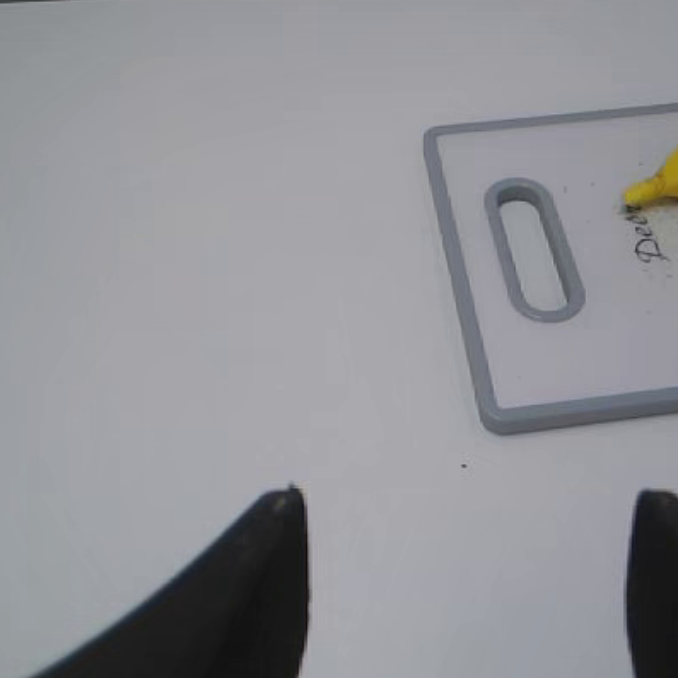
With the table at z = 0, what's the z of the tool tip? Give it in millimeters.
224 mm.
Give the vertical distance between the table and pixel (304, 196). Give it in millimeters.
0 mm.
